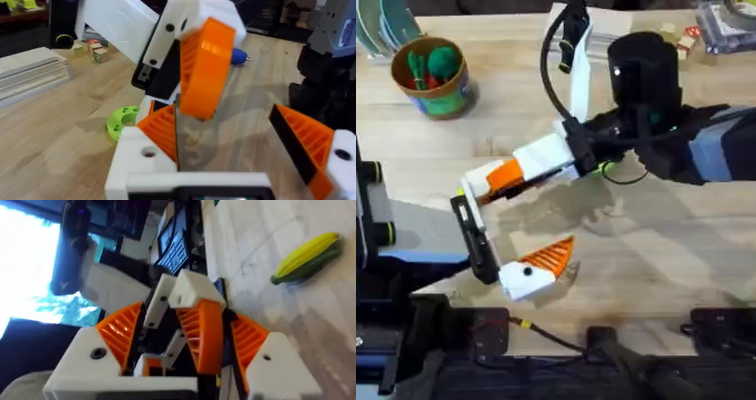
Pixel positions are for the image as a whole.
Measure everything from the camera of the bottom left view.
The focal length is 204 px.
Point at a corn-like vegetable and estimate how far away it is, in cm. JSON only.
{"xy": [306, 255], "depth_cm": 24.9}
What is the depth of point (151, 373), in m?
0.26
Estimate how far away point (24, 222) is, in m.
2.52
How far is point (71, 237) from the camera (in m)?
0.24
